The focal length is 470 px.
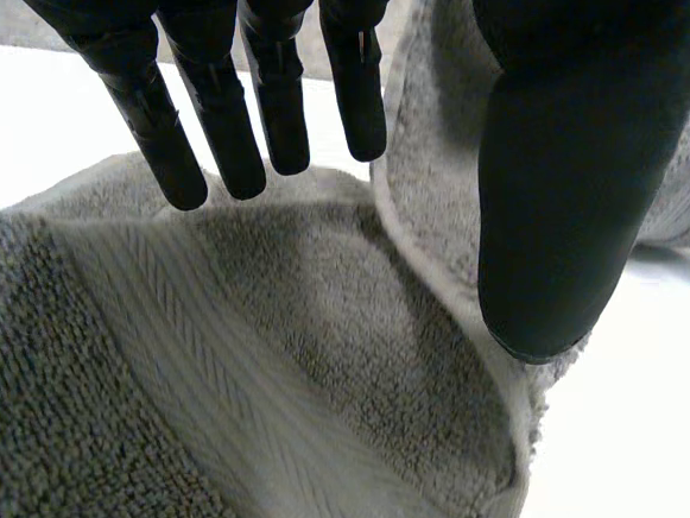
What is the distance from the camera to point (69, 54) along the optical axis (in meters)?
0.603

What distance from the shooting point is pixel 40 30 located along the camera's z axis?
601mm

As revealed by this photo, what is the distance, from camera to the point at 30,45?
0.606 meters

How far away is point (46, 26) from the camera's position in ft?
1.976
